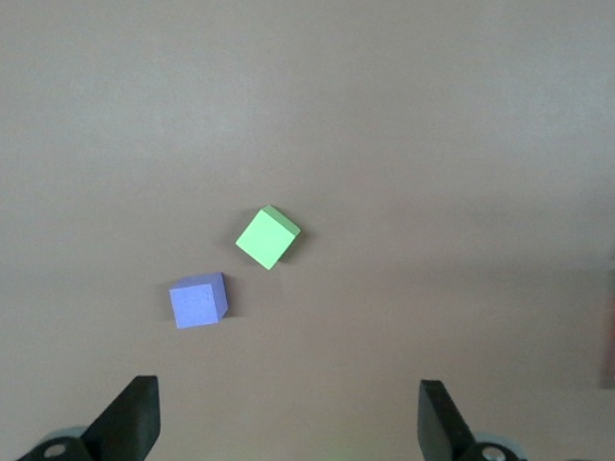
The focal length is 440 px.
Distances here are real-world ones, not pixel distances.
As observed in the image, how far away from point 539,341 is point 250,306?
0.448 meters

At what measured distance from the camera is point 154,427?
0.483 ft

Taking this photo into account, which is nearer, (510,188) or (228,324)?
(510,188)

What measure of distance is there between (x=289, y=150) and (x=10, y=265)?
47.4cm

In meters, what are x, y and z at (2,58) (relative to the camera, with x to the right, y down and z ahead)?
(-0.437, -0.246, 0.642)

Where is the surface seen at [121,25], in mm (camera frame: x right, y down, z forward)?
(-260, -287, 624)

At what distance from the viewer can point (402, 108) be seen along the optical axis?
2.029ft

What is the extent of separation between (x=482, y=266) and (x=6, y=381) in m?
0.788

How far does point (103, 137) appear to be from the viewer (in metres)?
0.653

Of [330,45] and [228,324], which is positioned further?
[228,324]

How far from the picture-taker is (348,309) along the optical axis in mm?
675

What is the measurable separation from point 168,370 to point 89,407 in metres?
0.156

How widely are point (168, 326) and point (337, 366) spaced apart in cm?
27.3

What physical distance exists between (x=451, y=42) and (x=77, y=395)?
0.794 m

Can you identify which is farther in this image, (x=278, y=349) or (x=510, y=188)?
(x=278, y=349)

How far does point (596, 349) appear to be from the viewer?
0.663 meters

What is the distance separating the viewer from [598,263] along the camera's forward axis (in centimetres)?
63.9

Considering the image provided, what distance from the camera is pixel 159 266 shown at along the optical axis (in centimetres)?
68.2

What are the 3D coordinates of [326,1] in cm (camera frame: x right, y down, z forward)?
(2.7, -31.1, 60.0)

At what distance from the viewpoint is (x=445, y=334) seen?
67.3cm

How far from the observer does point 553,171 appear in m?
0.620
